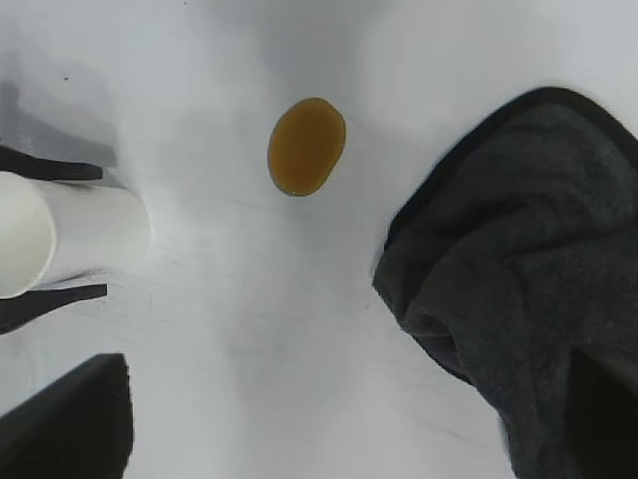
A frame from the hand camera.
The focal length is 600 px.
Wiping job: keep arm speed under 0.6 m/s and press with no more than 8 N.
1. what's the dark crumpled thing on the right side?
It looks like a black or dark grey cloth.
2. Figure out whether the stain @ column 307, row 146 or the rag @ column 557, row 266 is nearer the camera.
The rag.
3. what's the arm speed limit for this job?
The arm speed limit is 0.6 m/s.
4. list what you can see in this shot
A dark cloth, an orange-brown oval patch, a white cylindrical object with black pieces beside it, and dark gripper fingers, over a pale surface.
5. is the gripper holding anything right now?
No, nothing is visible between the blurry dark fingers at the bottom corners.
